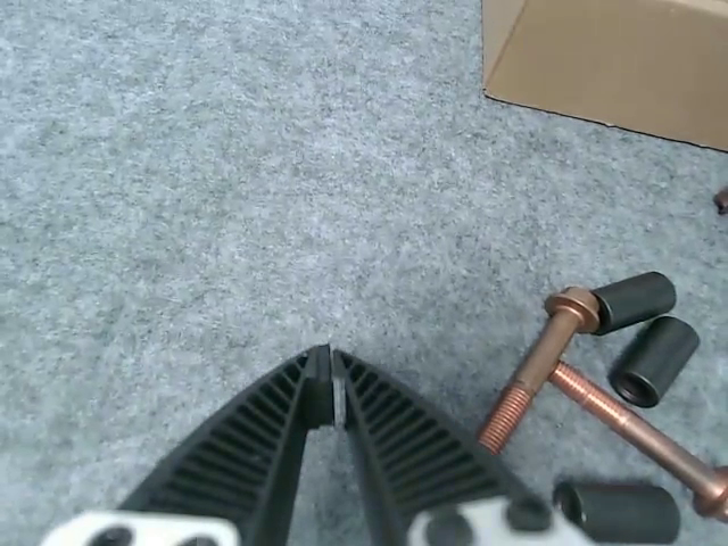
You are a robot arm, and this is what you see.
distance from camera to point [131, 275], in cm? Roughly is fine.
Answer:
18 cm
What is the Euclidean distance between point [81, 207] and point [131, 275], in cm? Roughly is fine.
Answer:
4 cm
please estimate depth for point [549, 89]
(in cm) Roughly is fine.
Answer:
25 cm
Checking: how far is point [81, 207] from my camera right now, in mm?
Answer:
194 mm
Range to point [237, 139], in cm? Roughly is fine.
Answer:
22 cm
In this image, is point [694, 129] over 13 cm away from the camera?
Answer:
Yes
